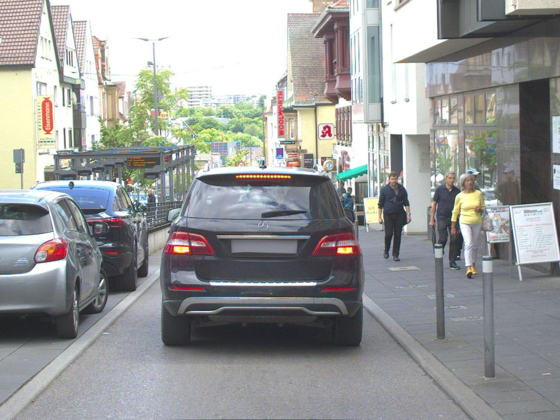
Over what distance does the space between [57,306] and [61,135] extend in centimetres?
5719

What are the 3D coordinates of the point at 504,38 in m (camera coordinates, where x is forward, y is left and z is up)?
(20.62, -3.84, 2.92)

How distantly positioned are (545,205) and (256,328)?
10031mm

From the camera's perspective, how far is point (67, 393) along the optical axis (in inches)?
353

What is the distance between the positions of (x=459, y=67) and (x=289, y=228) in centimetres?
1636

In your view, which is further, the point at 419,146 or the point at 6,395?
the point at 419,146

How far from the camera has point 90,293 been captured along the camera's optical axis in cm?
1225

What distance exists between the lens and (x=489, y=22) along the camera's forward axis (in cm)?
1704

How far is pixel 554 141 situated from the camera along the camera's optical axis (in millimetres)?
19904

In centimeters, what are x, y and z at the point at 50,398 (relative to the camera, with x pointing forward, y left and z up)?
(867, 167, -136)

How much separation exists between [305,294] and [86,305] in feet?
8.82

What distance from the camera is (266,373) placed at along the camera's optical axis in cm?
995

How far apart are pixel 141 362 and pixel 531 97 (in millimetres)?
11203

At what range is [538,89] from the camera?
65.2ft

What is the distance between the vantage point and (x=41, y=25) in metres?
68.7

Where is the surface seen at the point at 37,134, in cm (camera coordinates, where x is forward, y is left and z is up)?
(6686, 1353, 417)

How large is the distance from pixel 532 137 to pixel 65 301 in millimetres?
10689

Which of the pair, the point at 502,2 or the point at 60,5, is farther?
the point at 60,5

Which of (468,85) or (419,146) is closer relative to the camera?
(468,85)

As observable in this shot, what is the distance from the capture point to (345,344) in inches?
438

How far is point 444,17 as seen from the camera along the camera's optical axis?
2289 centimetres

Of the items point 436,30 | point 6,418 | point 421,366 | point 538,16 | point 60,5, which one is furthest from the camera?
point 60,5

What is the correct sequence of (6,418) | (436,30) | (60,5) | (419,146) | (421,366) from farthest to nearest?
(60,5), (419,146), (436,30), (421,366), (6,418)
